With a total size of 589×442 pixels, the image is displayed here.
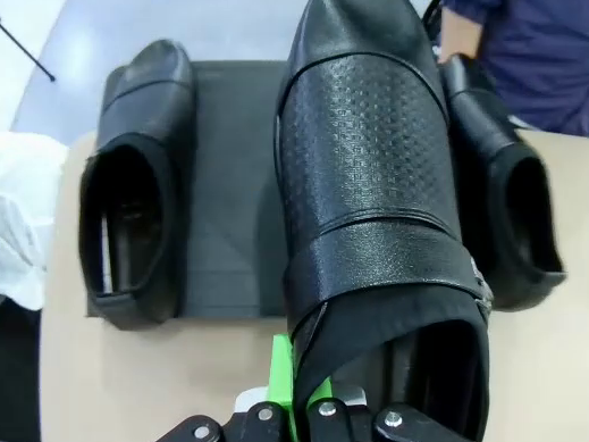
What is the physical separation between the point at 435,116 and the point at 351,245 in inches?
2.62

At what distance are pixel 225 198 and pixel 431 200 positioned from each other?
0.255 m

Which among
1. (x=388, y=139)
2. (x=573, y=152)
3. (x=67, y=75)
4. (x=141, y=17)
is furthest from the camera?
(x=141, y=17)

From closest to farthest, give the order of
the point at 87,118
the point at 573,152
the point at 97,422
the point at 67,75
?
1. the point at 97,422
2. the point at 573,152
3. the point at 87,118
4. the point at 67,75

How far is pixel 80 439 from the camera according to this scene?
1.074ft

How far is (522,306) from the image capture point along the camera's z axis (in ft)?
0.997

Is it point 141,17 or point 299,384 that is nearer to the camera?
point 299,384

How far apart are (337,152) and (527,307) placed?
0.888 ft

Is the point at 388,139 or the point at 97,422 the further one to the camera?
the point at 97,422

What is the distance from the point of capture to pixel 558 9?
1.453 feet

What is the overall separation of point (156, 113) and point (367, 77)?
0.222 m

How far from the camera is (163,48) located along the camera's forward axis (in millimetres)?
365

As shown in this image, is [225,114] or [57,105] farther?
[57,105]

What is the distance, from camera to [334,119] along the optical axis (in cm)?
13.6

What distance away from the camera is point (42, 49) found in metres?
1.842

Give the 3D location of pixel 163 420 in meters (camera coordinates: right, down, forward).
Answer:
(-0.126, 0.189, 0.347)

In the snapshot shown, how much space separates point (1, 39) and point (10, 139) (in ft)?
5.152

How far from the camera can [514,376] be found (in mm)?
389

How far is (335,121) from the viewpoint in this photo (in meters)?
0.136

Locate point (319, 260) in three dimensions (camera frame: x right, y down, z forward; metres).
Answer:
(0.007, 0.011, 0.119)

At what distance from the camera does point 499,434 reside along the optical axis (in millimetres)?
359

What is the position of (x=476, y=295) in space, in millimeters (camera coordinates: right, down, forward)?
(55, 22, 115)

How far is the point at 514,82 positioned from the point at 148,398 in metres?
0.669
